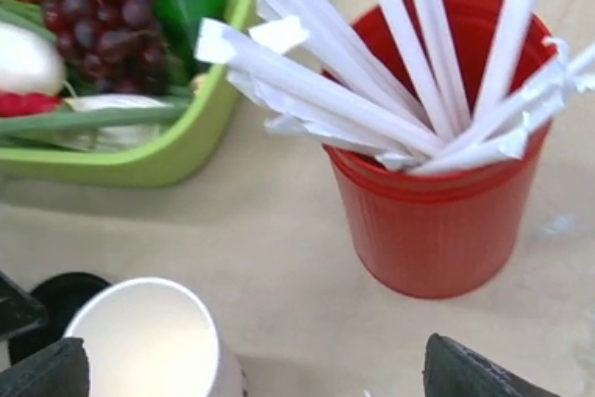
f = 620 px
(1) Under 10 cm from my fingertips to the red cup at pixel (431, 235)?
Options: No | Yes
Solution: No
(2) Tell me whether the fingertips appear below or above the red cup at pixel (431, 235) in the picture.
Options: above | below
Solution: below
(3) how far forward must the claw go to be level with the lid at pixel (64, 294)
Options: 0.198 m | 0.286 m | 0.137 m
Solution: 0.198 m
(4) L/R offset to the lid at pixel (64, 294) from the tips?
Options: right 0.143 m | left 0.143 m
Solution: left 0.143 m
